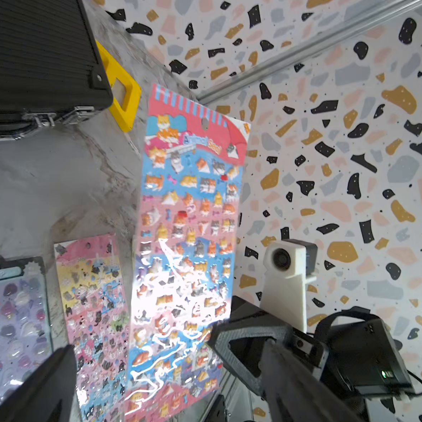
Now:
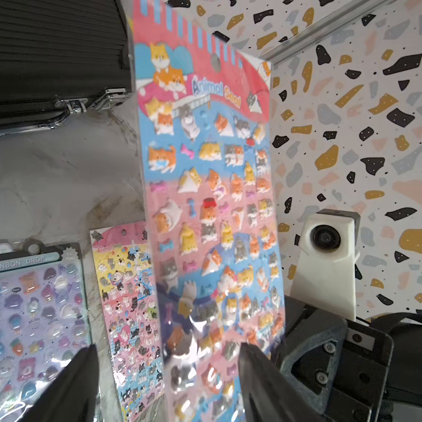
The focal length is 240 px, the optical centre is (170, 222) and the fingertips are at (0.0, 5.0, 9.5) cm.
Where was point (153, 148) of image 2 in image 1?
[149, 176]
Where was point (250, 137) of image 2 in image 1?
[224, 174]
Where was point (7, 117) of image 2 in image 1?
out of view
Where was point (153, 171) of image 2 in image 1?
[146, 189]
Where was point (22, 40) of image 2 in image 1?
out of view
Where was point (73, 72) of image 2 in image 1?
[42, 88]
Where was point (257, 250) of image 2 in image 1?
[213, 252]
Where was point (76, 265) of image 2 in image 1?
[39, 280]
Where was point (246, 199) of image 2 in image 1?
[212, 217]
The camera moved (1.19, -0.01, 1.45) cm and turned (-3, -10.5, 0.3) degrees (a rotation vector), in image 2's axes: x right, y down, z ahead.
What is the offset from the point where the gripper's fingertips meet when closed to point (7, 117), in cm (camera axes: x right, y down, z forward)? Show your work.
Same point in image 1: out of view, so can't triangulate
Depth by eye ≈ 20.1 cm
Right of the camera ≈ -13.7 cm
Down from the camera ≈ -8.3 cm
From the fingertips = (right, down, depth) - fingertips = (-13.7, -8.3, 20.1) - (0.0, 5.0, 9.5) = (-13.7, -13.3, 10.6) cm
Between the fingers? no
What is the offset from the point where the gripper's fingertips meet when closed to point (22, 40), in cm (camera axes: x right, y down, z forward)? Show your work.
Same point in image 1: out of view, so can't triangulate
Depth by eye ≈ 17.7 cm
Right of the camera ≈ -10.9 cm
Down from the camera ≈ -12.6 cm
From the fingertips = (right, down, depth) - fingertips = (-10.9, -12.6, 17.7) - (0.0, 5.0, 9.5) = (-10.9, -17.6, 8.2) cm
Between the fingers? no
